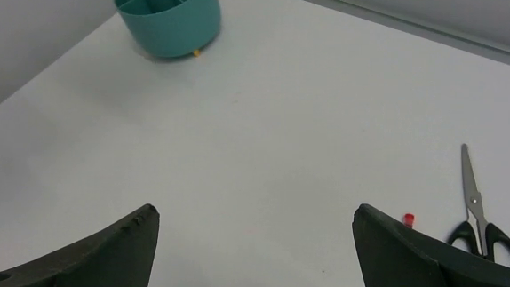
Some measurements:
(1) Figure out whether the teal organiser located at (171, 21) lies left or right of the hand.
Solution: I'm going with left.
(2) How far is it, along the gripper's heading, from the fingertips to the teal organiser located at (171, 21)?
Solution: 38.1 centimeters along the approach axis.
